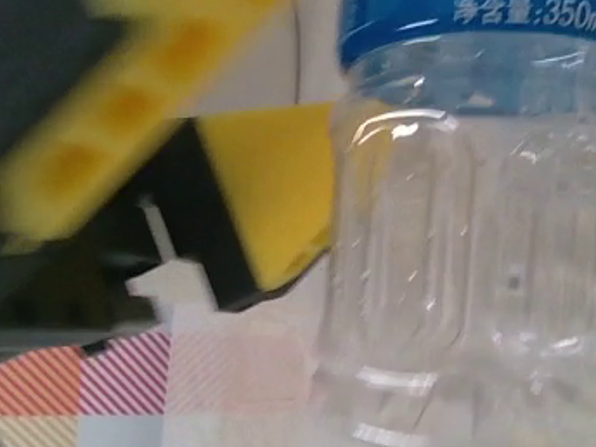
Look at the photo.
Question: Would you say the point at column 293, row 368 sits under 170 millimetres away from the camera? (Y/N)
Answer: N

Question: how far away is the point at column 314, row 182 from the camera in this shot
A rough figure will do.
Answer: 202 millimetres

Question: i need the depth for the point at column 529, row 21
A rough figure will do.
Answer: 110 millimetres

Question: Give the depth of the point at column 155, row 123 relative to the camera. A rough figure will do.
Answer: 102 millimetres

